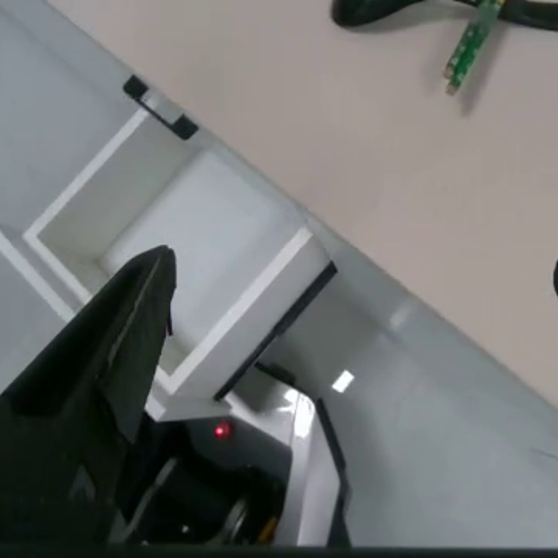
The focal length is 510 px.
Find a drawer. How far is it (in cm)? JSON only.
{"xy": [166, 191], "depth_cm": 85.4}
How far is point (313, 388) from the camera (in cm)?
113.3
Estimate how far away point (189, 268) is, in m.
0.818
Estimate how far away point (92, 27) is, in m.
0.430
